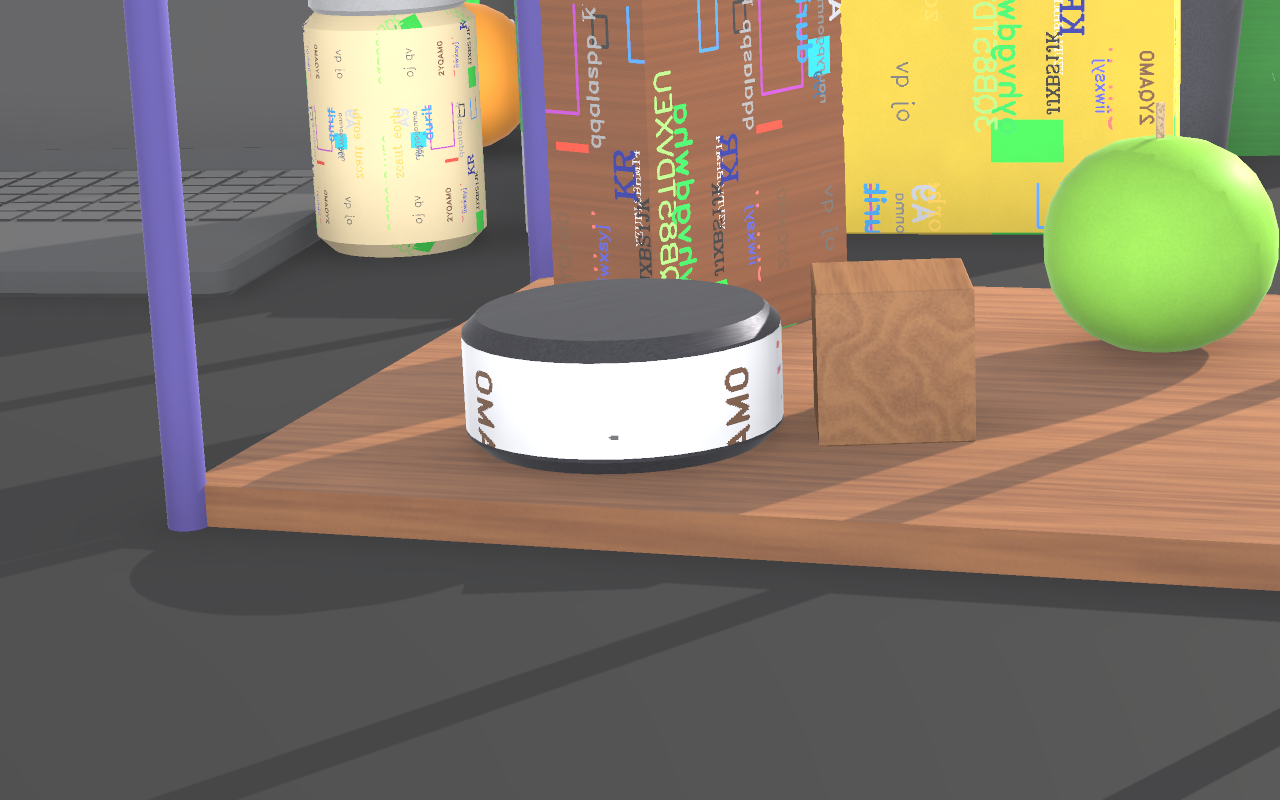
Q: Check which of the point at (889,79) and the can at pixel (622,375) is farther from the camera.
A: The point at (889,79).
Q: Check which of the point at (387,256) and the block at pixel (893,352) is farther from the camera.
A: The point at (387,256).
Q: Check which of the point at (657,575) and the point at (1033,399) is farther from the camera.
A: The point at (1033,399).
